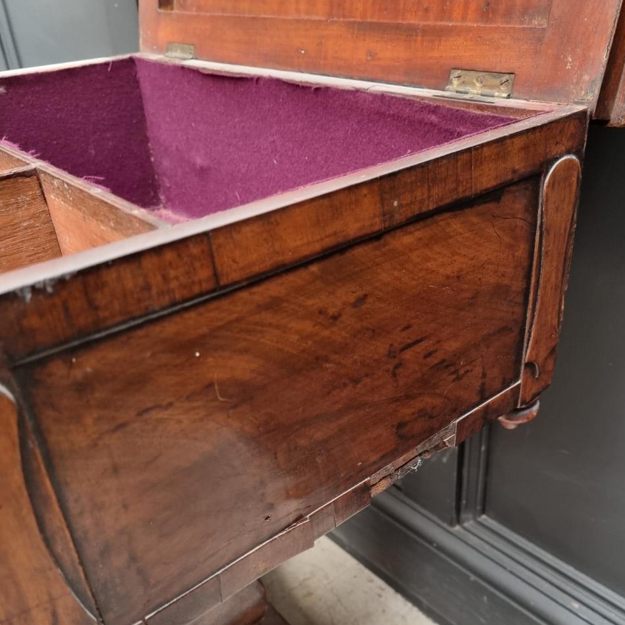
length of the scroll carved bracket at (550, 274): 15.6 centimetres
length (the brass hinge at (481, 83)): 4.1 centimetres
the scroll carved bracket at (550, 274)-the mahogany side panel at (277, 401) closer to camera: The mahogany side panel
viewer distance to the brass hinge at (481, 83): 58.5 centimetres
